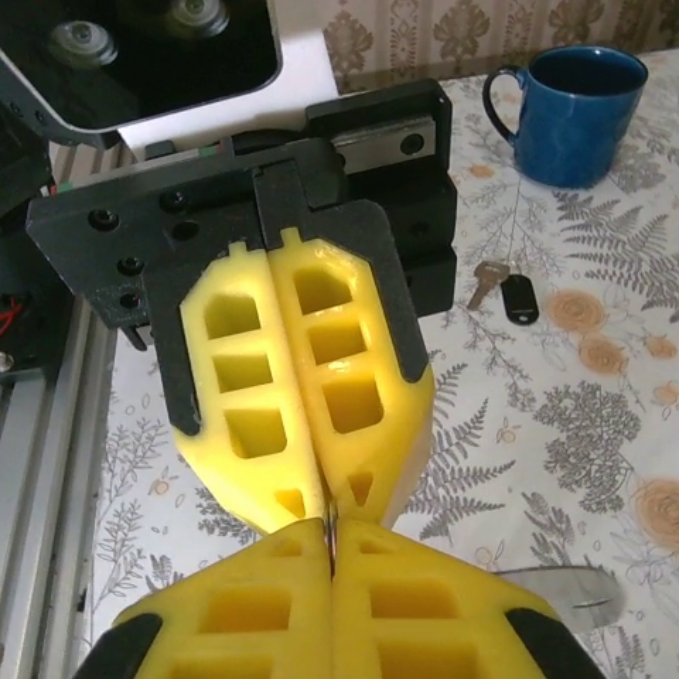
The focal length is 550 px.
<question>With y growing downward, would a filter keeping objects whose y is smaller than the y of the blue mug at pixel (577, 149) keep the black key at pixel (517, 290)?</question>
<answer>No</answer>
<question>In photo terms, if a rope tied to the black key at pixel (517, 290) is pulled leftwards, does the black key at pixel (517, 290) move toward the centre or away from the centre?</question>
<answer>Toward the centre</answer>
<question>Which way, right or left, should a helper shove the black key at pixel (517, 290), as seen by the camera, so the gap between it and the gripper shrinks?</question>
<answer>Left</answer>
